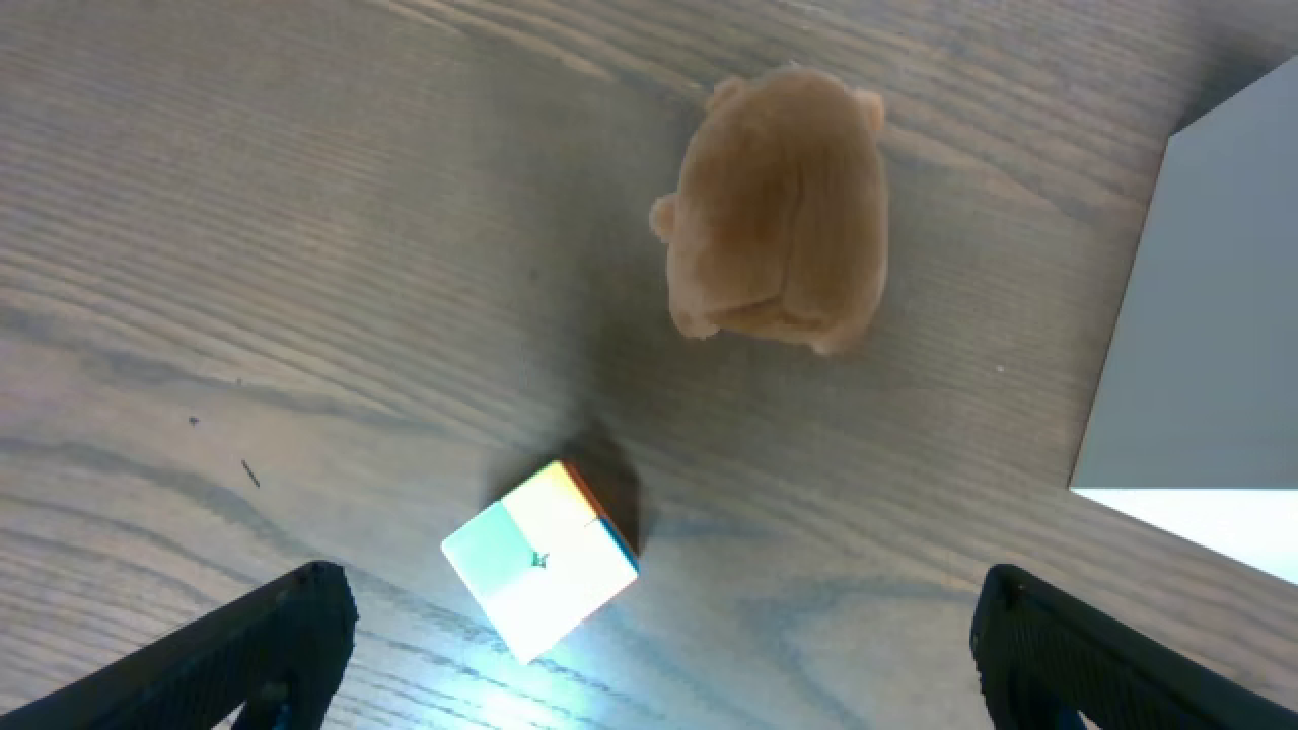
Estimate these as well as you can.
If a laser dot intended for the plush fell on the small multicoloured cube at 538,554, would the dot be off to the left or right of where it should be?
left
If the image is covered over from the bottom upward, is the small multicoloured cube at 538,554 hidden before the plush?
yes
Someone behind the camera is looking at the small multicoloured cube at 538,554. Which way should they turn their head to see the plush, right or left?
right
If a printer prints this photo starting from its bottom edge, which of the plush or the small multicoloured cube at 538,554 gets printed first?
the small multicoloured cube
